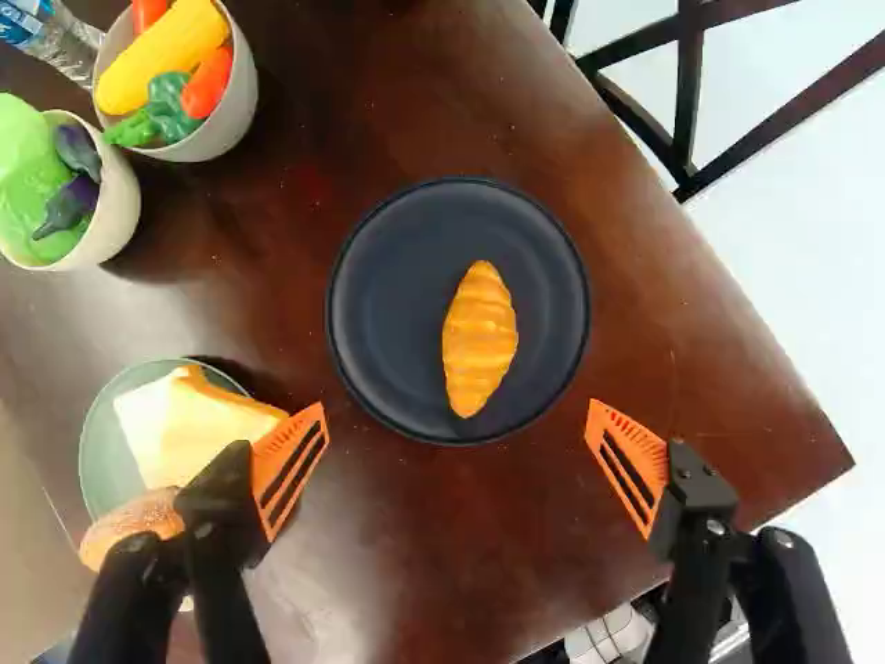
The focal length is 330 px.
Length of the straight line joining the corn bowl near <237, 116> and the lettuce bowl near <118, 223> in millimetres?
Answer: 170
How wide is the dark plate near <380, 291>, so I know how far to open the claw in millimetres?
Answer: 256
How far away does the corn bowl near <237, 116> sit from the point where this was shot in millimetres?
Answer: 320
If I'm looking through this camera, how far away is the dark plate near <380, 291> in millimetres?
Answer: 340
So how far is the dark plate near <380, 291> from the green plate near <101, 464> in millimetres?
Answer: 389
